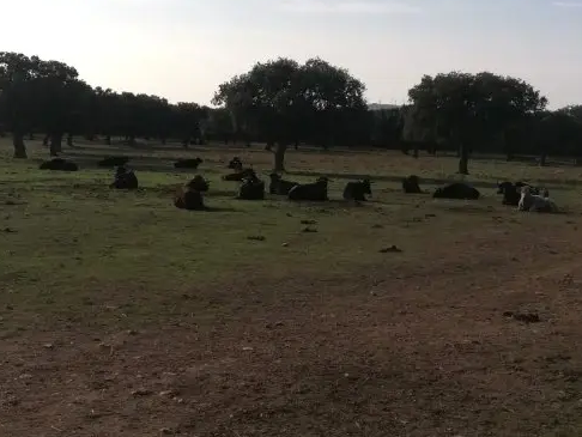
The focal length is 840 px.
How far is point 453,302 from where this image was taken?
14099 mm

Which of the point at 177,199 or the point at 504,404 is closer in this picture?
the point at 504,404

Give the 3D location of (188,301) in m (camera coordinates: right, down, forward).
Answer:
(-1.64, 1.32, 13.33)

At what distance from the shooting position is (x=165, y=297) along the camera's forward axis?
1351cm

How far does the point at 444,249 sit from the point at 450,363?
1045 centimetres

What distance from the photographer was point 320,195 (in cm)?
3236

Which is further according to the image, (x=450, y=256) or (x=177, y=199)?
(x=177, y=199)

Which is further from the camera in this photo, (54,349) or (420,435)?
(54,349)

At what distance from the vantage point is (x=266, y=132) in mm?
54123

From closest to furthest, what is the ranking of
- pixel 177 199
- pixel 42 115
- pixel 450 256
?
pixel 450 256, pixel 177 199, pixel 42 115

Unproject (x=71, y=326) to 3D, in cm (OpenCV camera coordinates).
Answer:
(-305, 150, 1145)

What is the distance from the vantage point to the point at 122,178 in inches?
1386

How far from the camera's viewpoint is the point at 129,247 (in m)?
18.8

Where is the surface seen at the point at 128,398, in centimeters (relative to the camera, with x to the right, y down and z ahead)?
(-167, 185, 855)

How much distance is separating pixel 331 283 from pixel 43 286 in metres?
5.15

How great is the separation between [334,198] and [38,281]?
2079cm

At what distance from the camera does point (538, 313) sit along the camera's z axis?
43.6 ft

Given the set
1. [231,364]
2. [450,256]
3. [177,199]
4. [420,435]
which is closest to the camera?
[420,435]

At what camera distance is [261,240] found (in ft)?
67.6

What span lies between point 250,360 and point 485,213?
68.6ft

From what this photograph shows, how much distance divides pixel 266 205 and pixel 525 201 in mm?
9440

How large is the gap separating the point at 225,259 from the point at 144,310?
16.6 ft

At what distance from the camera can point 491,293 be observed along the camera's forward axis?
14961 mm
